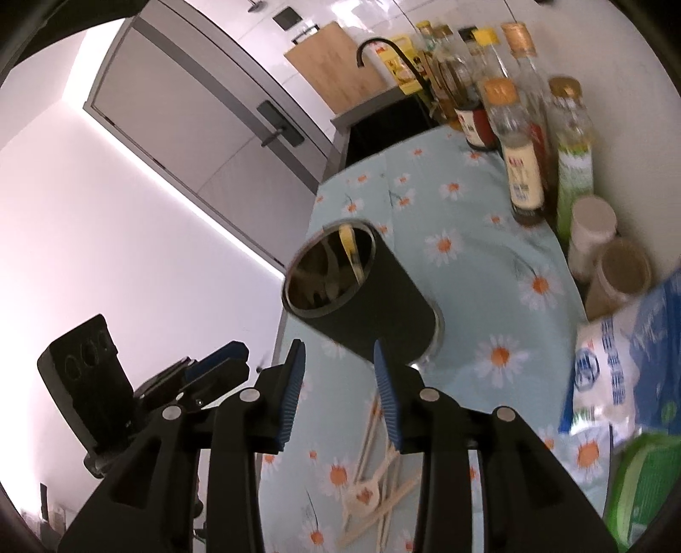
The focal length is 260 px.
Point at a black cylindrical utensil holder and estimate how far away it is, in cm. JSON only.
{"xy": [366, 306], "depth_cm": 20.3}
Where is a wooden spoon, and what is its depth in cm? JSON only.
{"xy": [366, 494], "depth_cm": 22.9}
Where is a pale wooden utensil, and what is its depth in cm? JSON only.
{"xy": [351, 246], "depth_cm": 25.0}
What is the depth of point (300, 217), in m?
1.526
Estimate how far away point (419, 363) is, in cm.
28.7
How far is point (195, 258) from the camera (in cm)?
142.9
